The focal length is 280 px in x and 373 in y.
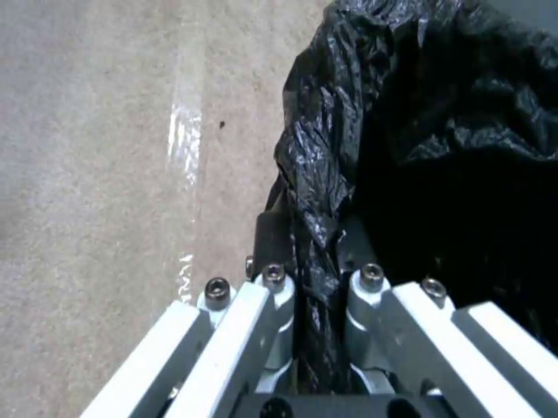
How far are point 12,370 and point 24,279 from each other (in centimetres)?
6.9

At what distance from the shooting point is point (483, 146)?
0.164 m

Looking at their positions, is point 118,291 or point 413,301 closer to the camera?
point 413,301

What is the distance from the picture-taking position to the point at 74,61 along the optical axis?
1.339 ft

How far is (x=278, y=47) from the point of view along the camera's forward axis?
52.5 centimetres

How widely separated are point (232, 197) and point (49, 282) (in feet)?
0.730

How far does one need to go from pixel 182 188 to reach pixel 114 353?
168mm

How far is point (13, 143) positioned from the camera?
348 mm

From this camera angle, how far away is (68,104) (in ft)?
1.259

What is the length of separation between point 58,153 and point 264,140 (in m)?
0.274

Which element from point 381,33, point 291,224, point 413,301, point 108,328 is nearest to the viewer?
point 413,301

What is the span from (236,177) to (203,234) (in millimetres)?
81

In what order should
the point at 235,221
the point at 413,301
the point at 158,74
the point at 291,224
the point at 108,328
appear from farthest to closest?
the point at 158,74 → the point at 235,221 → the point at 108,328 → the point at 291,224 → the point at 413,301

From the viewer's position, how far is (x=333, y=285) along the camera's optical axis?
97 millimetres

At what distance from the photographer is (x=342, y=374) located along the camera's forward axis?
0.323 ft

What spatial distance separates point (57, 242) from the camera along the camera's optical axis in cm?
32.6

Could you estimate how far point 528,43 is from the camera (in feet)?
0.490

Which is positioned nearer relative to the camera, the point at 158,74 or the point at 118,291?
the point at 118,291

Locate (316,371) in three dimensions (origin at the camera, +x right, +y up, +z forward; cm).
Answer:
(1.3, -4.2, 9.8)

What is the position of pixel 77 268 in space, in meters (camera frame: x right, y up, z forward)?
(-0.233, -0.052, 0.323)

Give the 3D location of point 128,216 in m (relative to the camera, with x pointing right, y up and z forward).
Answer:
(-0.192, -0.008, 0.356)

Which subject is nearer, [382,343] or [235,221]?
[382,343]
